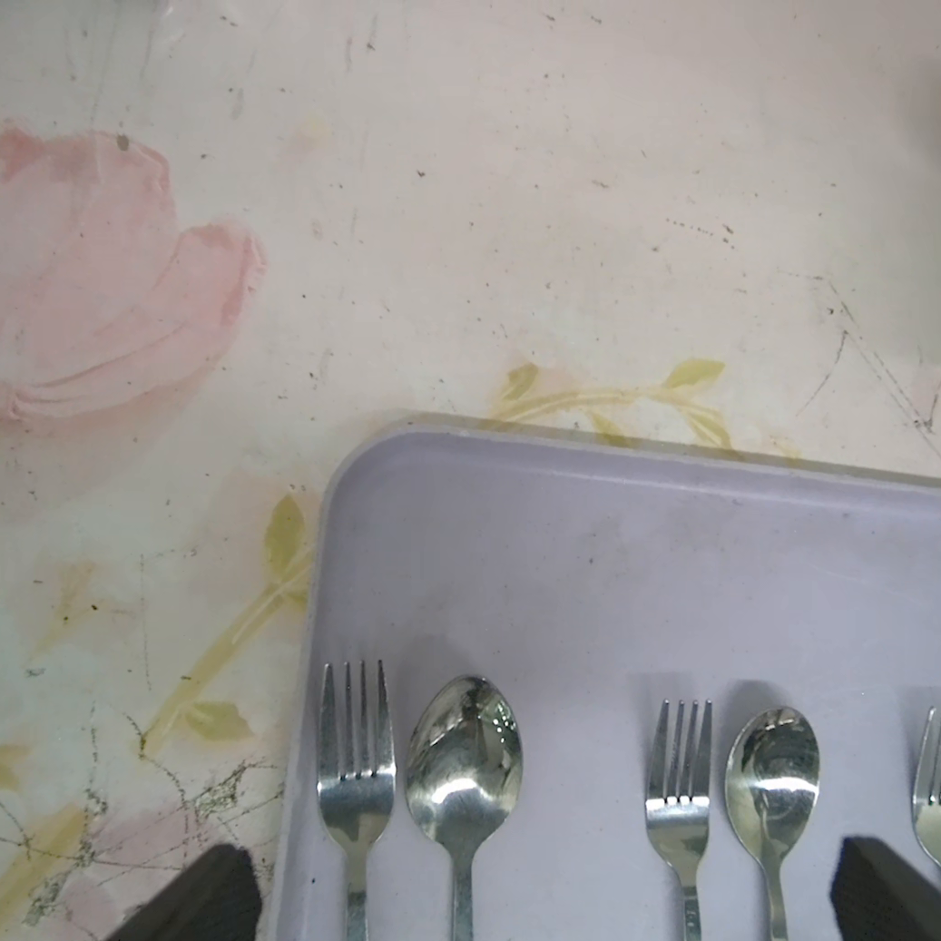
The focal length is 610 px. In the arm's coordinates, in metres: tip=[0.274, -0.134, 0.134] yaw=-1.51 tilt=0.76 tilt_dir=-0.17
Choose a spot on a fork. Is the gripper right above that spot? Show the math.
Fork: at (353, 746)
Spot straight below the gripper: (479, 794)
Error right in the picture ≈ -0.039 m
Error up in the picture ≈ 0.013 m
Picture right, in the arm's axes = (cos(yaw), sin(yaw)) = (cos(-1.51), sin(-1.51)) = (0.061, -0.998)
Picture up, in the arm's axes = (-sin(yaw), cos(yaw)) = (0.998, 0.061)
Move = error right * picture right + error up * picture up = -0.039 * (0.061, -0.998) + 0.013 * (0.998, 0.061) = (0.011, 0.040) m
New position = tip + move = (0.274, -0.134) + (0.011, 0.040) = (0.285, -0.094) m
Distance to move = sqrt(0.011^2 + 0.040^2) = 0.041 m
Lined up (within 0.02 m)? 0.041 >= 0.02, so no
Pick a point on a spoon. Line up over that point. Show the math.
Spoon: at (462, 784)
Spot straight below the gripper: (479, 794)
Error right in the picture ≈ -0.005 m
Error up in the picture ≈ 0.002 m
Picture right, in the arm's axes = (cos(yaw), sin(yaw)) = (cos(-1.51), sin(-1.51)) = (0.061, -0.998)
Picture up, in the arm's axes = (-sin(yaw), cos(yaw)) = (0.998, 0.061)
Move = error right * picture right + error up * picture up = -0.005 * (0.061, -0.998) + 0.002 * (0.998, 0.061) = (0.002, 0.005) m
New position = tip + move = (0.274, -0.134) + (0.002, 0.005) = (0.276, -0.129) m
Distance to move = sqrt(0.002^2 + 0.005^2) = 0.005 m
Already lined up (within 0.02 m)? 0.005 < 0.02, so yes
